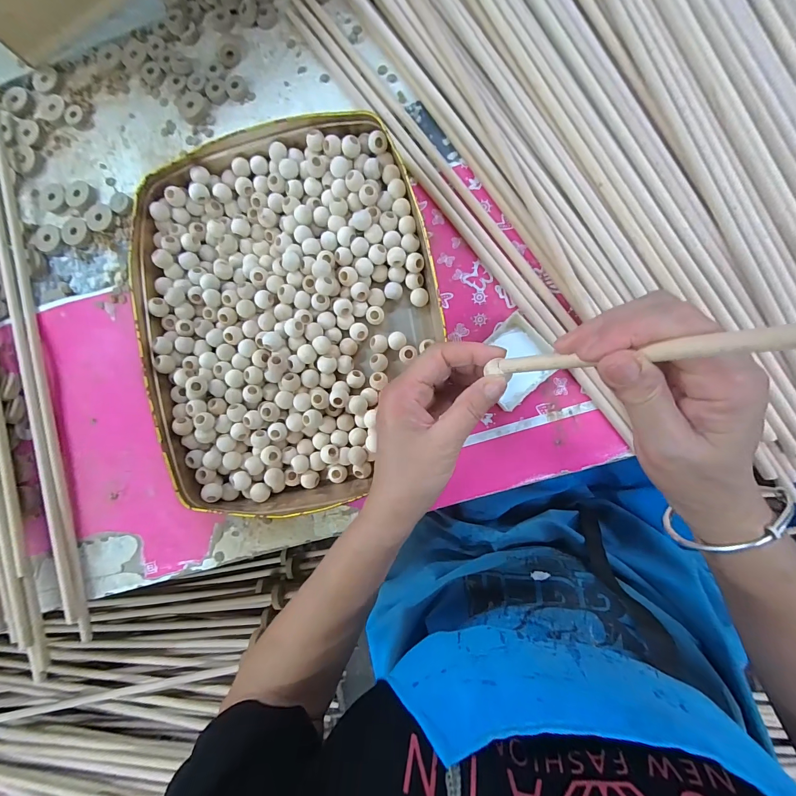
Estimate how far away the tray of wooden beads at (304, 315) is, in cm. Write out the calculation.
Opposite edges: (285, 119), (285, 517)
True size ≈ 41.2 cm
Size in pixels = 517 - 119 = 398 px
Focal length ≈ 360 px
Depth = focal length · true size / size in pixels = 360 · 41.2 / 398 = 37.3 cm
